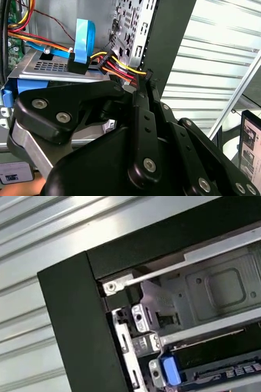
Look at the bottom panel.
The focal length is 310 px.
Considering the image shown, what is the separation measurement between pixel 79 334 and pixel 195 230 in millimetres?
88

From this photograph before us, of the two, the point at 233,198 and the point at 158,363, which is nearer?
the point at 233,198

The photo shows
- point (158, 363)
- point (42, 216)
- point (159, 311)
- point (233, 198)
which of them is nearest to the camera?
point (233, 198)

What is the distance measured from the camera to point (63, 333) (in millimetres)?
186

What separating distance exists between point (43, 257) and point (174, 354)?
0.257 metres

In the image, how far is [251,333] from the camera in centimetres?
17.7

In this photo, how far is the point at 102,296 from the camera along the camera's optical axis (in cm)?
18.5

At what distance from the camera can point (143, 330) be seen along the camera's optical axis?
18.9 cm

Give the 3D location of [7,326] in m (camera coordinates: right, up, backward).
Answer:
(-0.160, -0.042, -0.399)

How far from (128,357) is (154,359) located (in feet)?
0.059

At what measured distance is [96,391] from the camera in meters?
0.179

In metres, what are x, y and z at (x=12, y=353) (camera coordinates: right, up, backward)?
(-0.153, -0.077, -0.394)

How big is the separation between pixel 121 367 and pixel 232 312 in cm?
18.1

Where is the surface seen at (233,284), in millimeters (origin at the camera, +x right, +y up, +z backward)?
(108, 10, -326)

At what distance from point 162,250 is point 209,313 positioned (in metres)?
0.176

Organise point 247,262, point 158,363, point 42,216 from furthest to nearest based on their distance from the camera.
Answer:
point 42,216 → point 247,262 → point 158,363

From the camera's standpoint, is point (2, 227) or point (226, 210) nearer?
point (226, 210)

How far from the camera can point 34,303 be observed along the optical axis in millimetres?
390

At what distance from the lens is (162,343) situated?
7.44 inches

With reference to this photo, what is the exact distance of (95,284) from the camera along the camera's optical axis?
18.3 cm

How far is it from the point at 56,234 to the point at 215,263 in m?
0.190

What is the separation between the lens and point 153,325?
0.679ft

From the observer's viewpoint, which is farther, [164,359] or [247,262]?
[247,262]
